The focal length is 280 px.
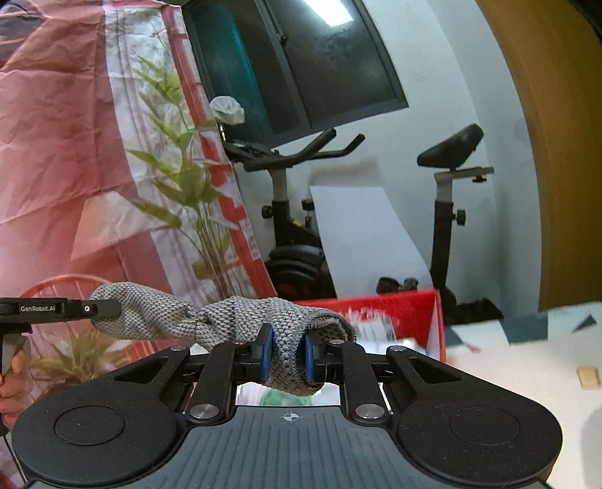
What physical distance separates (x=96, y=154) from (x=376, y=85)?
3.824 ft

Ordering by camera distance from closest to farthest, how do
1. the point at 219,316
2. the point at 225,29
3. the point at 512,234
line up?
the point at 219,316
the point at 512,234
the point at 225,29

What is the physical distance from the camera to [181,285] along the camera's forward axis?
2.359ft

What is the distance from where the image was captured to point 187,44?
30.38 inches

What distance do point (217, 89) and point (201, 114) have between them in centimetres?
87.1

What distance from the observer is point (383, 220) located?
100.0 cm

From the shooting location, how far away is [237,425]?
5.7 cm

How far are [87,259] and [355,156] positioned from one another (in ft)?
3.408

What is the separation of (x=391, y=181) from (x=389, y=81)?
0.498 metres

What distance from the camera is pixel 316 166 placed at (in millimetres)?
1198

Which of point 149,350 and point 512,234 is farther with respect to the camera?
point 512,234

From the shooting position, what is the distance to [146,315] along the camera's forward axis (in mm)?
239

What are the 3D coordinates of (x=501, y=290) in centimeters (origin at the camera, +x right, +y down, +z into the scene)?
(93.0, 12.2, 96.7)

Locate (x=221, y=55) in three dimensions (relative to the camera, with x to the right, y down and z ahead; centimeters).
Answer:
(-42.6, -130.4, 138.2)

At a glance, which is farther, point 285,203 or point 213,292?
point 285,203

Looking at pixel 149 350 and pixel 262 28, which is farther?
pixel 262 28

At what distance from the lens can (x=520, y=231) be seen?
634 mm

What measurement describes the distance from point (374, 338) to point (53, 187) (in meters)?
0.685

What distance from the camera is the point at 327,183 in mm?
1197

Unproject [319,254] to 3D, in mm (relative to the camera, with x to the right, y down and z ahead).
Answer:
(110, -31, 1015)

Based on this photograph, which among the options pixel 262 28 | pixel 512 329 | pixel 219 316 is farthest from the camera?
pixel 262 28

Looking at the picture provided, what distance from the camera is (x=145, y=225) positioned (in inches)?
24.93

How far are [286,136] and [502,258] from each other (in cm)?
117.7
